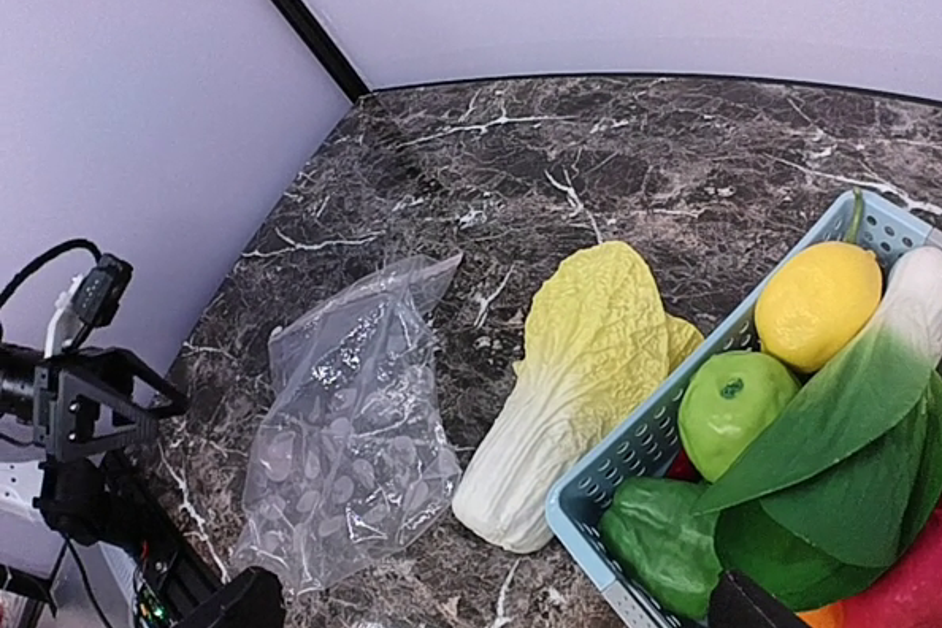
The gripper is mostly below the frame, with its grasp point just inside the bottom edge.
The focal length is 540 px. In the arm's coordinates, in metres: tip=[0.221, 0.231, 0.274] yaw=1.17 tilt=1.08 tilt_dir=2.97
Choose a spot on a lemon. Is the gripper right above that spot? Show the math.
Lemon: pixel (822, 297)
Where the gripper would land: (646, 626)
Offset right in the picture ≈ 0.122 m
Offset up in the picture ≈ 0.146 m
Picture right, in the arm's axes = (cos(yaw), sin(yaw)) = (cos(1.17), sin(1.17)) = (0.390, 0.921)
Picture up, in the arm's axes = (-sin(yaw), cos(yaw)) = (-0.921, 0.390)
Move = offset right × picture right + offset up × picture up = 0.122 × (0.390, 0.921) + 0.146 × (-0.921, 0.390) = (-0.087, 0.169) m
Target = tip + move = (0.221, 0.231) + (-0.087, 0.169) = (0.134, 0.400) m
Length of the move = √((-0.087)² + 0.169²) = 0.190 m
Lined up (within 0.02 m)? 0.190 ≥ 0.02, so no
